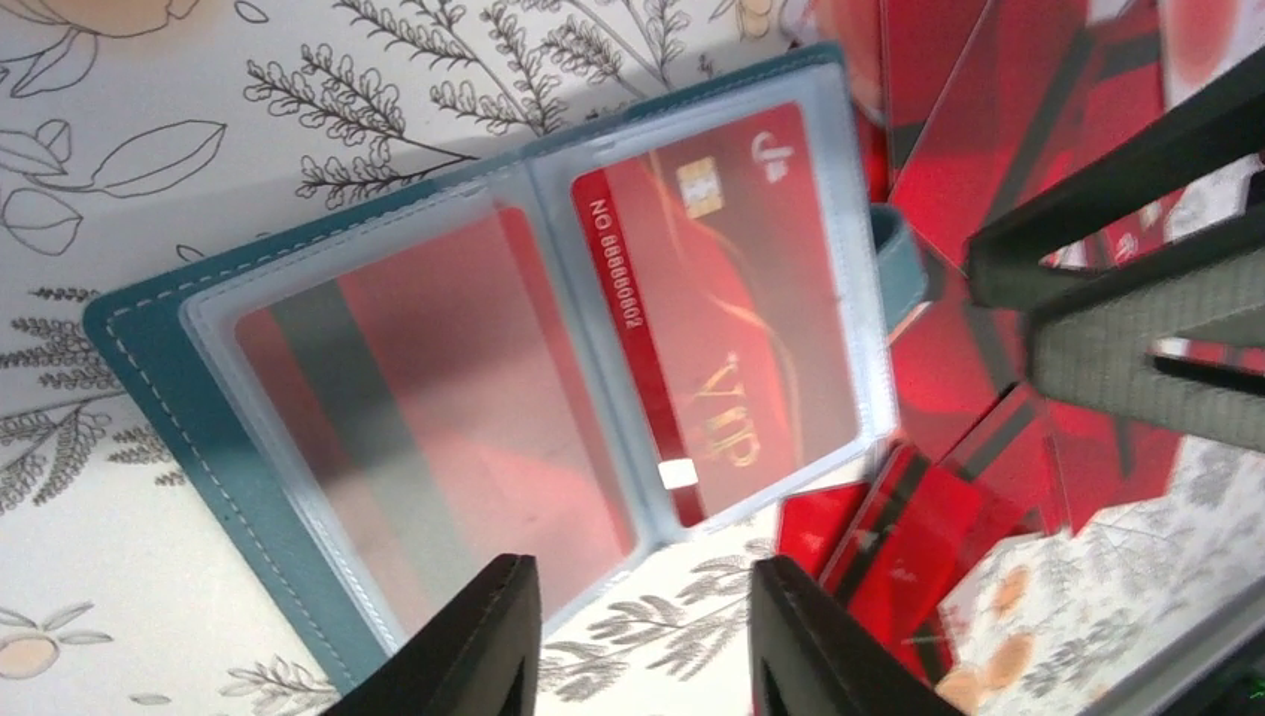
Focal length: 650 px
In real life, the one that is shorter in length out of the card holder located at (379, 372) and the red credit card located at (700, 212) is the red credit card.
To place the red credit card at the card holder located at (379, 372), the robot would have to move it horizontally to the left in the image.
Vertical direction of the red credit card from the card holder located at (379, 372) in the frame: up
